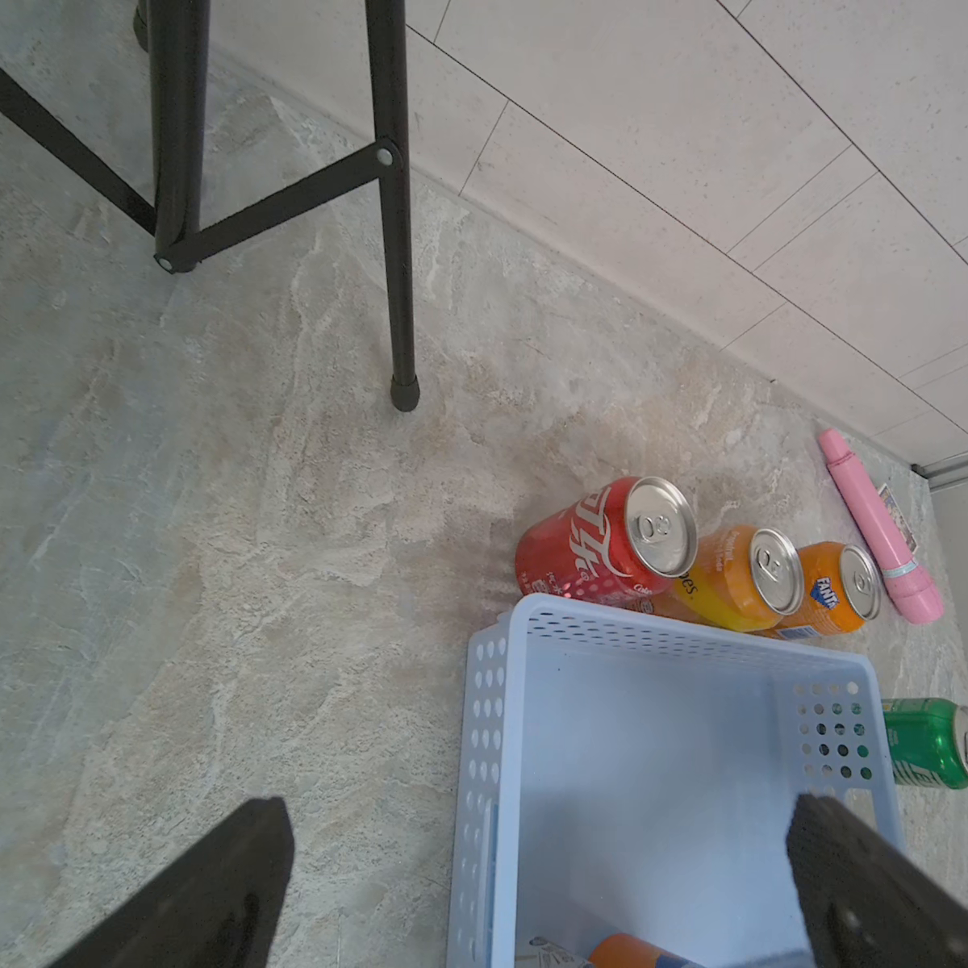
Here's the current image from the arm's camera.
Is the strip of image to the left of the green can located at (939, 748) narrower than the strip to its right?
1: yes
2: no
Answer:
2: no
If the image is revealed gradually from the bottom up, which of the red can located at (611, 552) or the green can located at (939, 748) appears first?
1: the red can
2: the green can
Answer:
2: the green can
Were the green can located at (939, 748) swapped with the red can located at (611, 552), would the green can located at (939, 748) move toward the left side of the frame?
1: yes
2: no
Answer:
1: yes
If the orange can located at (842, 599) slides right in the image, does the sideways gap between it and the red can located at (611, 552) get smaller?
1: yes
2: no
Answer:
2: no
